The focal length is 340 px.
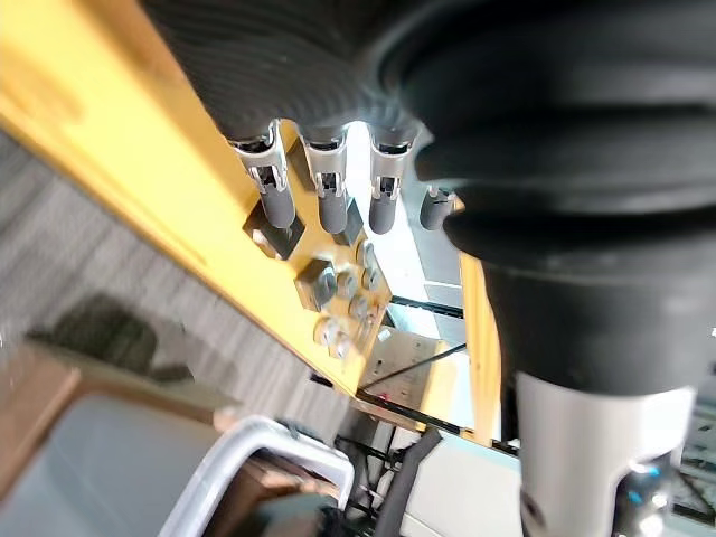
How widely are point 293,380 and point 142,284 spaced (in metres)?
0.67

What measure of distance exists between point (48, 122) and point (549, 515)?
21.27 inches

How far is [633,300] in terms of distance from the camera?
4.8 centimetres

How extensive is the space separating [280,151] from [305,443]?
405 millimetres

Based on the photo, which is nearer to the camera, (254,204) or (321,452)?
(321,452)

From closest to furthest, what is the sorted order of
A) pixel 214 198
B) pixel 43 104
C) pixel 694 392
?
1. pixel 694 392
2. pixel 43 104
3. pixel 214 198

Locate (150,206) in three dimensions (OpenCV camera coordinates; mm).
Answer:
(-314, -108, 486)

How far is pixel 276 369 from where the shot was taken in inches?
44.47

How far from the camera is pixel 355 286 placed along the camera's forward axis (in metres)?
1.09

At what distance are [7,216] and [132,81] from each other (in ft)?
0.94

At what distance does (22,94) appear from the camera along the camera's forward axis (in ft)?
1.13

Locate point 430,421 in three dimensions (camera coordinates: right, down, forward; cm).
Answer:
(21.4, 48.2, 116.3)

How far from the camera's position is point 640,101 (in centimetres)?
4.1

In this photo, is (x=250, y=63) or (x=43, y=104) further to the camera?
(x=43, y=104)

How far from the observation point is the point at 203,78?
0.241 ft

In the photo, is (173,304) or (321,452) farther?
(173,304)

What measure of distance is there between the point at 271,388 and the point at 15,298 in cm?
73.2

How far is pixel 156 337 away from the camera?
739 millimetres

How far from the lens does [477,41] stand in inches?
1.80

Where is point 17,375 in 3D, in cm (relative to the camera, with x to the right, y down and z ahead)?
(-52.3, 13.9, 49.5)

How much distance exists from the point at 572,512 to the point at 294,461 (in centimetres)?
43.6

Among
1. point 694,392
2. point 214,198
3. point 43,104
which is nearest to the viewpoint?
point 694,392

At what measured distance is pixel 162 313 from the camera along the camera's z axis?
74.2 centimetres
